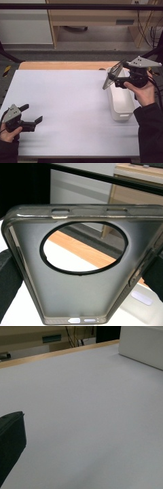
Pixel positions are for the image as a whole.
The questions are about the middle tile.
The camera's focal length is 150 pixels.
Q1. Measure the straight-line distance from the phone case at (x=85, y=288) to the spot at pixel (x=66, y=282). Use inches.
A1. Best guess: 0.6 inches.

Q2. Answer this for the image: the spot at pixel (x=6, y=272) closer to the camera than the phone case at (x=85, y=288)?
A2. Yes

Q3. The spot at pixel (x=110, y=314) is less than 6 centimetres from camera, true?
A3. No

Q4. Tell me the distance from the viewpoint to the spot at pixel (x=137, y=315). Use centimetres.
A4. About 33.9 centimetres from the camera.

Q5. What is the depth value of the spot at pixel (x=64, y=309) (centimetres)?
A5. Maybe 13.3 centimetres.

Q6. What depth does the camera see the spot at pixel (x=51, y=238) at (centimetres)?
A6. About 58.9 centimetres.

